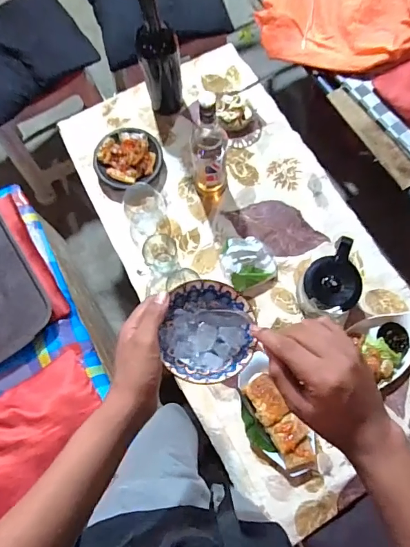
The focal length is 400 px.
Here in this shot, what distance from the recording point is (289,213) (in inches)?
36.06

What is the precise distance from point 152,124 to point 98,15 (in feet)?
1.219

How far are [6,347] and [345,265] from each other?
0.752m

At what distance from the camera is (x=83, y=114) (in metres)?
0.971

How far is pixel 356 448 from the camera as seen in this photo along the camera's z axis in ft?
1.094

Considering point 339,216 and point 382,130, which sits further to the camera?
point 382,130

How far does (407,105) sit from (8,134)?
107.9cm

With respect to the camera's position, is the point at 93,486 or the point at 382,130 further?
the point at 382,130

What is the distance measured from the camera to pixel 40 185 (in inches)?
53.50

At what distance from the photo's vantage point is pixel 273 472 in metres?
0.786

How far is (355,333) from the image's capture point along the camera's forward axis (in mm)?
835

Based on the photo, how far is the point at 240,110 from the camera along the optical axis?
3.031ft

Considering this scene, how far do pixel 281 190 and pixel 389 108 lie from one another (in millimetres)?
417

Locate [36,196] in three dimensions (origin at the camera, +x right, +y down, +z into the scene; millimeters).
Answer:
(-618, -282, 1485)

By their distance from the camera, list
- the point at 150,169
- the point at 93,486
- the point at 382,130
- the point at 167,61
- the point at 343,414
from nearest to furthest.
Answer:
the point at 343,414 < the point at 93,486 < the point at 167,61 < the point at 150,169 < the point at 382,130

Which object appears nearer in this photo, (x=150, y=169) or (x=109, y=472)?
(x=109, y=472)

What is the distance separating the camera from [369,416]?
334mm

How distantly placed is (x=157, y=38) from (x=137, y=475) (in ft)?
2.600

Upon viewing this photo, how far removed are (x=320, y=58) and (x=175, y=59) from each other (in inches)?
19.46

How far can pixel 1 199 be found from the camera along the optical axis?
1.006m

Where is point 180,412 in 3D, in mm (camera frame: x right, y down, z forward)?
(-54, 303, 870)

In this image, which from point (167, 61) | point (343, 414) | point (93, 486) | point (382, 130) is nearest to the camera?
point (343, 414)

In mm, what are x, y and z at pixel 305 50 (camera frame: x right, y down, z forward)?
(281, -623, 1130)
